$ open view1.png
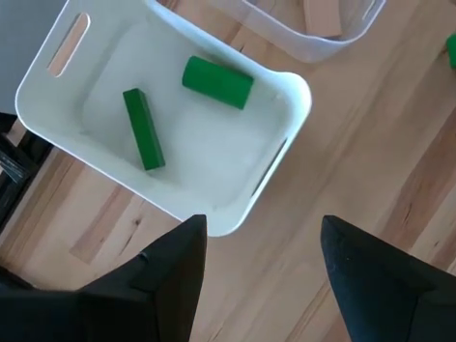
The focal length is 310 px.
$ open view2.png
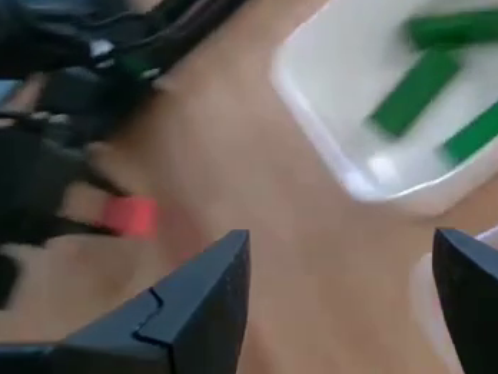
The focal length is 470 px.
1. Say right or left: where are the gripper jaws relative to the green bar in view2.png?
left
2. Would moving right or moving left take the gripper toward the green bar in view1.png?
left
